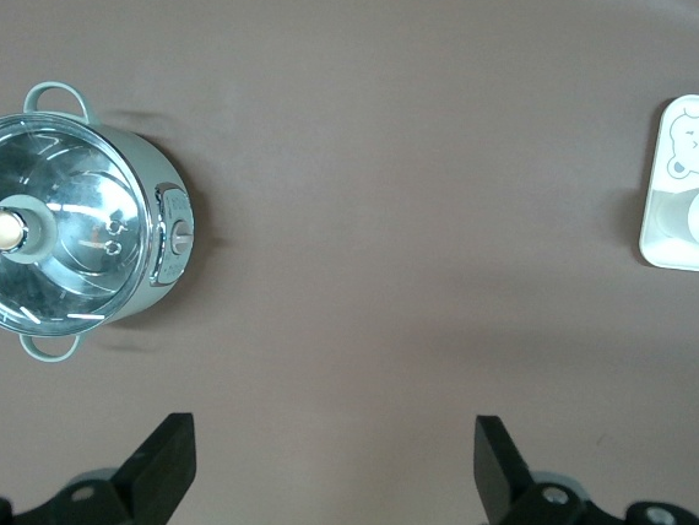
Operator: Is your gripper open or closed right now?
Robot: It's open.
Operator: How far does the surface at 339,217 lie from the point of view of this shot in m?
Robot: 0.636 meters
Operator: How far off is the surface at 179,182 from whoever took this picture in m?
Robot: 0.598 meters
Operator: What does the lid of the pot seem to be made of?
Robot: It seems to be made of clear glass.
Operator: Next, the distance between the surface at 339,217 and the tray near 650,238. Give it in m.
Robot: 0.409 meters
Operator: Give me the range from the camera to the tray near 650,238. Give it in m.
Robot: 0.605 meters
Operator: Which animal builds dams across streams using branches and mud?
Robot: Beavers build dams out of branches and mud.
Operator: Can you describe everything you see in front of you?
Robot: I'm looking at a plain, greyish-beige surface with a pale green electric pot on the left, partly cut off by the edge of the view. On the right is part of a flat, pale item with a bear drawing on it. Two black gripper fingers show along the bottom.
